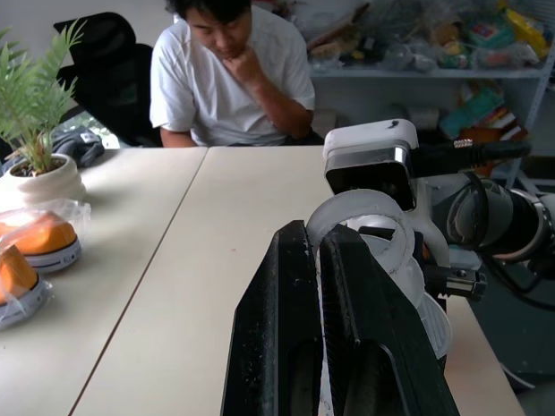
Query: distance from camera to the seated person at pixel (231,66) (inches)? Round it.
Result: 35
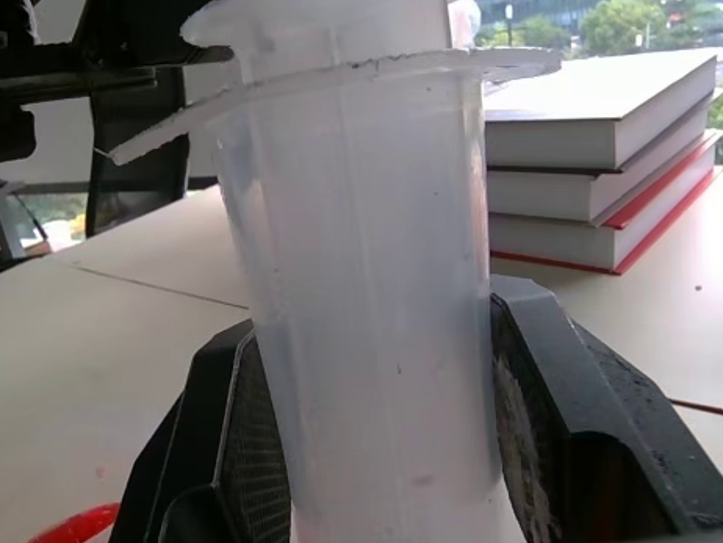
Query: distance from camera to the point at (356,257) (inches)? Round it.
Result: 3
